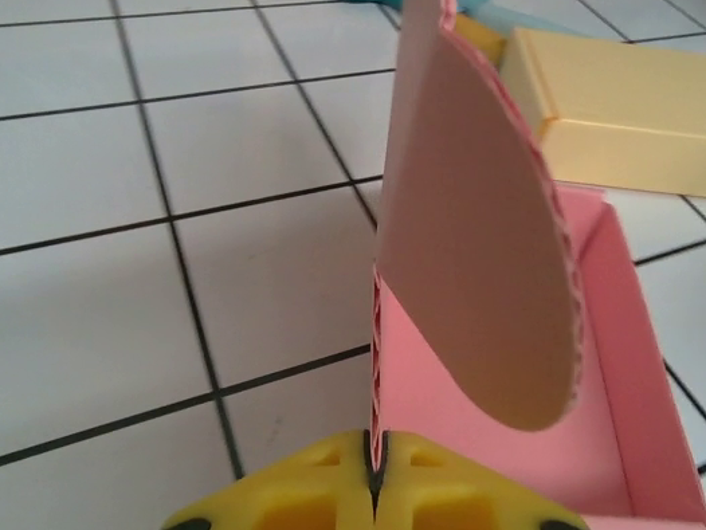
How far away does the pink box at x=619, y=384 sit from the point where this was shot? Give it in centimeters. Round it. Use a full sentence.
The distance between the lens and the pink box at x=619, y=384 is 22 cm.

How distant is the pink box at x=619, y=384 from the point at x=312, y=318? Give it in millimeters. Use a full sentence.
Going straight from the point at x=312, y=318 to the pink box at x=619, y=384 covers 135 mm.

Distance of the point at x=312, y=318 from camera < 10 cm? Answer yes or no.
No

